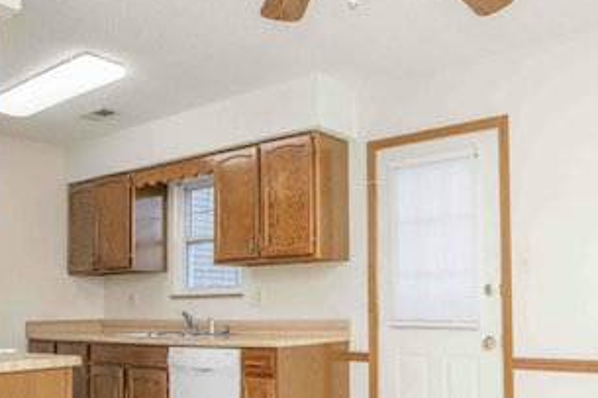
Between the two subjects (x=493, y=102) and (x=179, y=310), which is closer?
(x=493, y=102)

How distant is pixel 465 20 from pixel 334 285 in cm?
184

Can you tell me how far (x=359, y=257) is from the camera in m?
3.67

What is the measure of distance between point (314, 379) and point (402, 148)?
153 cm

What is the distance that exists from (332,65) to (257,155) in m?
0.83

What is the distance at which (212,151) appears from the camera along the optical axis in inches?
171

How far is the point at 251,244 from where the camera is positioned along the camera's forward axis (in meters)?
3.95

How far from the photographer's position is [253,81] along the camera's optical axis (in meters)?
3.88

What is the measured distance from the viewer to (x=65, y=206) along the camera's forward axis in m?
5.62

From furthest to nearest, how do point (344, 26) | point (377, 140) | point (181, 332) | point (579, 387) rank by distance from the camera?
point (181, 332) > point (377, 140) > point (344, 26) > point (579, 387)

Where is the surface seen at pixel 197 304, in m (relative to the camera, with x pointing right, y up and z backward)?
(-0.78, -0.86, -4.72)

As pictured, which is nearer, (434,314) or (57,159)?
(434,314)

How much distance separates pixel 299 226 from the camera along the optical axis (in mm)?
3652

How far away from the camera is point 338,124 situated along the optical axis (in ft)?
12.3

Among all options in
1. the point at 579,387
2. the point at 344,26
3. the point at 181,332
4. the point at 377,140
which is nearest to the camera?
the point at 579,387

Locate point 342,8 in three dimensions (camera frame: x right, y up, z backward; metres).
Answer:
(0.23, 0.88, -2.85)

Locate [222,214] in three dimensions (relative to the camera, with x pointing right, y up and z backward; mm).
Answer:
(-498, -127, -4172)

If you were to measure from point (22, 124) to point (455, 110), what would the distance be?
336cm

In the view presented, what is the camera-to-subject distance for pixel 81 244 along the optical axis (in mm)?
5318

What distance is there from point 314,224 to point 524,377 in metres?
1.56

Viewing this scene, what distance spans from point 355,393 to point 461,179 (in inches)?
60.1

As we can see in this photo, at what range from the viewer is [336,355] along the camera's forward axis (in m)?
3.59

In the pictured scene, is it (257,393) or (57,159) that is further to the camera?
(57,159)
